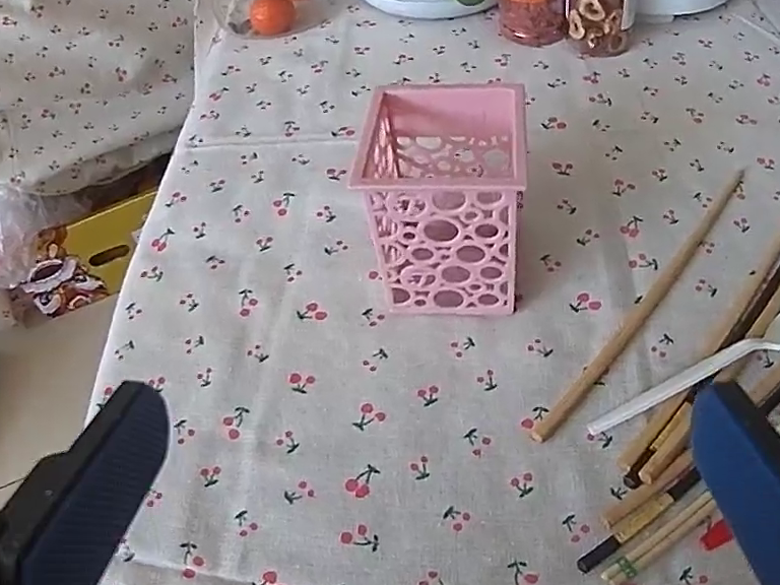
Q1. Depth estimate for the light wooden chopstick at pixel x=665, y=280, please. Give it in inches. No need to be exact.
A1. 13 inches

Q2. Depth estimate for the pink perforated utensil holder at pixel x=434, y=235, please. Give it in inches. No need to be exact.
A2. 11 inches

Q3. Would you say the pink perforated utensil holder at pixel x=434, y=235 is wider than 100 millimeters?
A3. no

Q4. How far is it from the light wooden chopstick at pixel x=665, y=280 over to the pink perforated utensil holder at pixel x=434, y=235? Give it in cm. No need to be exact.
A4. 14 centimeters

